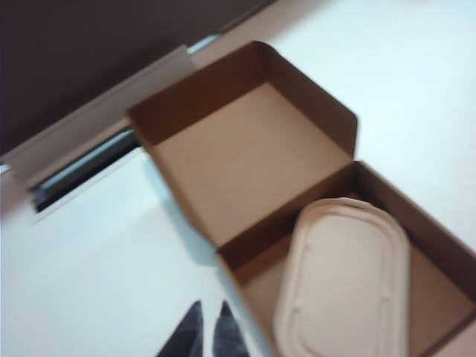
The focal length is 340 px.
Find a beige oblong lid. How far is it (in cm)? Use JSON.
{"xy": [346, 282], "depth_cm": 36.2}
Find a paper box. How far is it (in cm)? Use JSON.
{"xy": [439, 239], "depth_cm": 34.4}
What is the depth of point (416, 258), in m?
0.376
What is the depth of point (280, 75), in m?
0.487
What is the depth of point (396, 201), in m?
0.376
